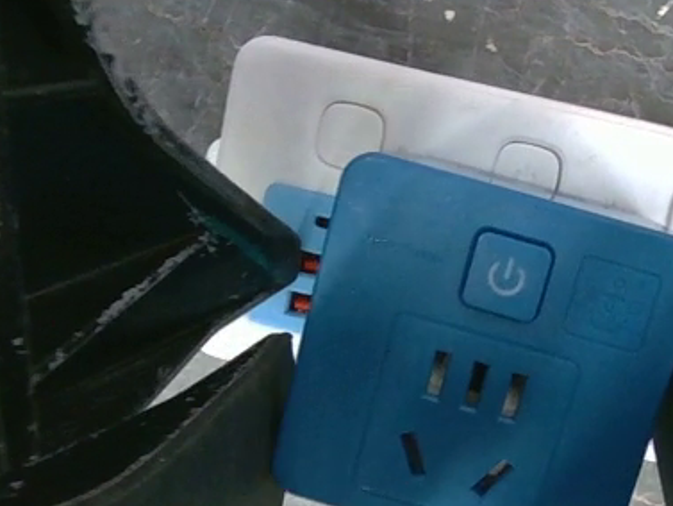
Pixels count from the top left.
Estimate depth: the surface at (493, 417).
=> It's roughly 12.1 cm from the lens.
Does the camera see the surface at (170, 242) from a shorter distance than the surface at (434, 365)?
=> no
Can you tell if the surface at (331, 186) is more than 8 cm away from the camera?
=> yes
